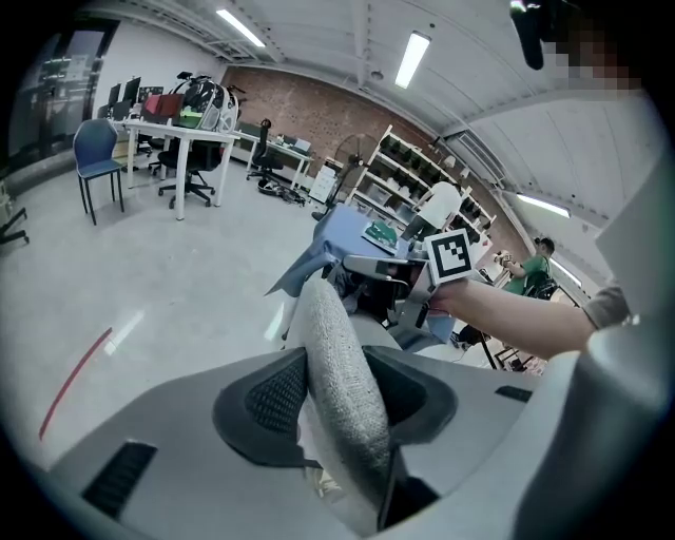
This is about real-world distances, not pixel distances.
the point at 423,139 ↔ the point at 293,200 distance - 10.0 feet
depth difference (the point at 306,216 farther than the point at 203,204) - 3.2 feet
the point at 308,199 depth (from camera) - 10.0 feet
